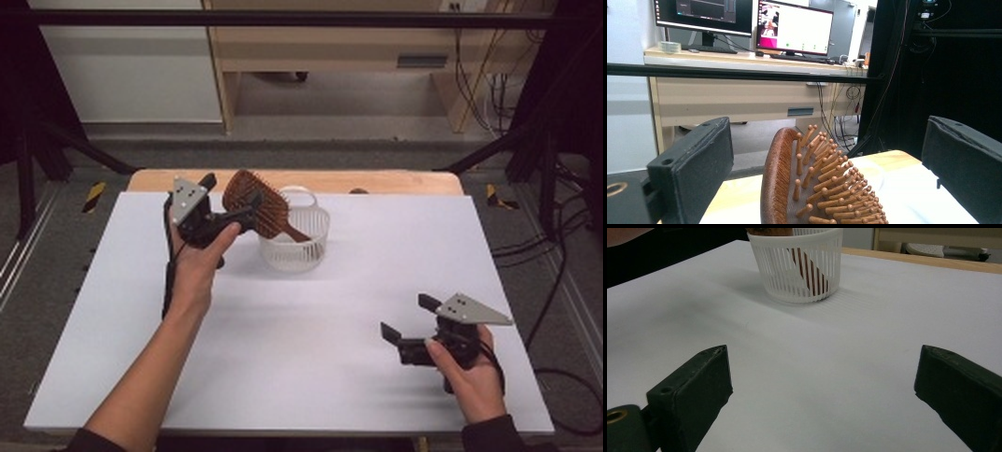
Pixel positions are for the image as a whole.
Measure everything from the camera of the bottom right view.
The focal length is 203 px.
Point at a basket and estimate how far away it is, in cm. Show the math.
Pixel: (797, 276)
Opposite edges: (758, 265), (840, 265)
Apparent size = 840 − 758 = 82 px
Actual size ≈ 11.8 cm
Distance from the camera = focal length × actual size ÷ apparent size = 203 × 11.8 ÷ 82 = 29.2 cm
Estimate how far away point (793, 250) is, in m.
0.251
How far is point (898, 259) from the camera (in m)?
0.422
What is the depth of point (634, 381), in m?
0.222
